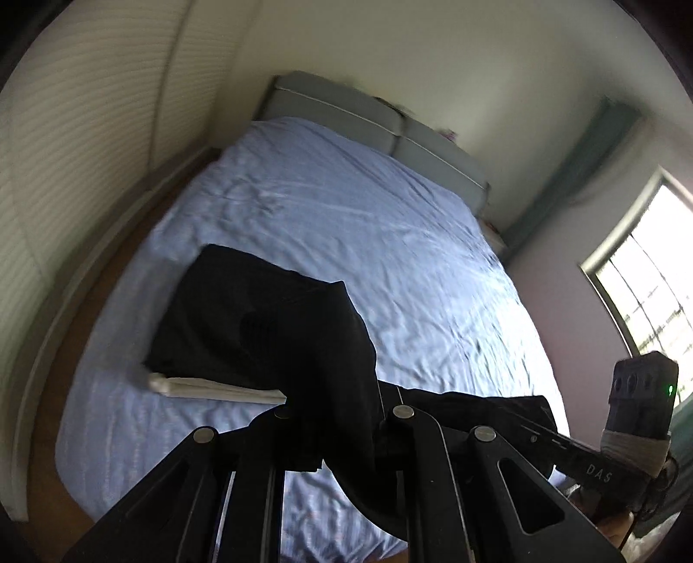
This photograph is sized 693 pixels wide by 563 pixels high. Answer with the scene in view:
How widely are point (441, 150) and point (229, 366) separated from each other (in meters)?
2.004

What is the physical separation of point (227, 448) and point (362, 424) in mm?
44

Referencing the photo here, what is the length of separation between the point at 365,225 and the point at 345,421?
0.915 meters

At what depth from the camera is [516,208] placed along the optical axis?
2262 millimetres

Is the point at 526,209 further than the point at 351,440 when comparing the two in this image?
Yes

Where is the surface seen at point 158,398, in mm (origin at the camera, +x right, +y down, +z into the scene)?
(-301, 169, 335)

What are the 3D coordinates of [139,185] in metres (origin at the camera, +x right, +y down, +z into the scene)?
(-1.077, -0.580, 1.021)

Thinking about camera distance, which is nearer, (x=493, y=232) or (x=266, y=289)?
(x=266, y=289)

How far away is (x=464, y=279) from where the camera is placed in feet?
3.491

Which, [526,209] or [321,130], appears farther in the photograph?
[526,209]

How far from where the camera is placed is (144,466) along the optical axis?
254 mm

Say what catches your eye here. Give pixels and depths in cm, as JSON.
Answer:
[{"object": "bed", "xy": [390, 243], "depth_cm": 94.1}]

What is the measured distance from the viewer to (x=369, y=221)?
3.212 ft

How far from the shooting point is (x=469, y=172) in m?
1.808

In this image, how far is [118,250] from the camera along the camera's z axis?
0.971 meters

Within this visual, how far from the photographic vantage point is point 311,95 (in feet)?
4.508

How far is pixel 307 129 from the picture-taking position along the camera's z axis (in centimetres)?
130.9

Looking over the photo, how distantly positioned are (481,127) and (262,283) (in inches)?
91.43
